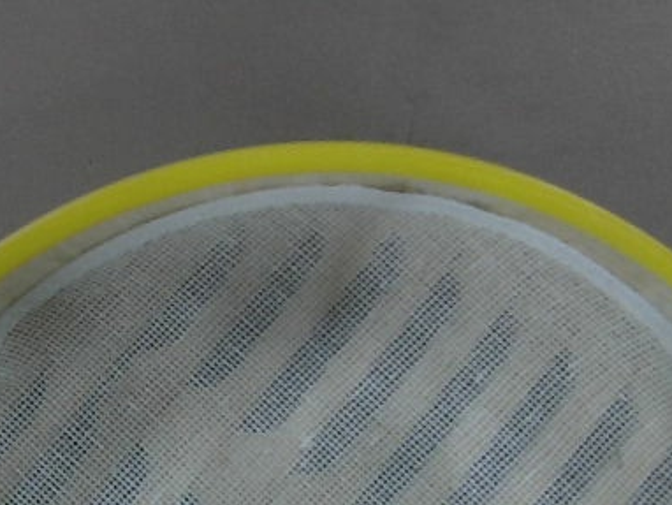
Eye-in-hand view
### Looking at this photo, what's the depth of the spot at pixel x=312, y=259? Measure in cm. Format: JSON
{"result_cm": 18.2}

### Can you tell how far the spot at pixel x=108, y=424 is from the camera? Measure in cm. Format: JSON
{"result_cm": 17.8}

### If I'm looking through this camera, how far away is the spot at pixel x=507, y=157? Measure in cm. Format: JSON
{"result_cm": 22.0}

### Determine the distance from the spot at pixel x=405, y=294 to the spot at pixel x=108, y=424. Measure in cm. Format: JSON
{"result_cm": 7.3}

